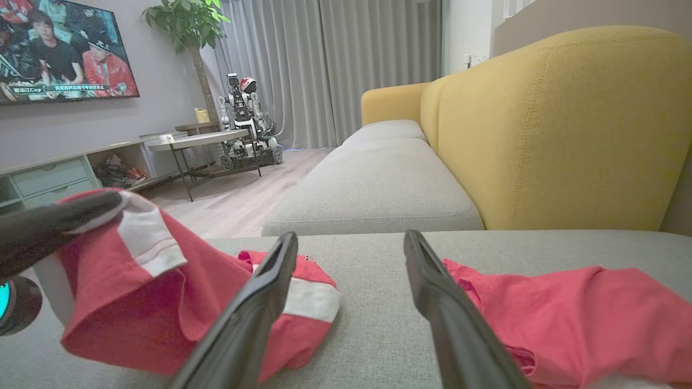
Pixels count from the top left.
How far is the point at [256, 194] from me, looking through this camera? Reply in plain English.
Depth: 2.07 metres.

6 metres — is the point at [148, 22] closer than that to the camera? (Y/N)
Y

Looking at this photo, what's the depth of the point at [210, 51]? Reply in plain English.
3.31 metres, roughly.

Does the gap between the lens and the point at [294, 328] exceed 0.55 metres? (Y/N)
N

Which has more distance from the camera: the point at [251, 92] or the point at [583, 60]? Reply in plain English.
The point at [251, 92] lies farther out.

